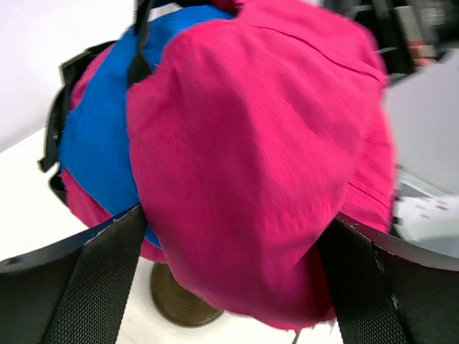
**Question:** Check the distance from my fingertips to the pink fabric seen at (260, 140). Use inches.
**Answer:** The gap is 2.3 inches.

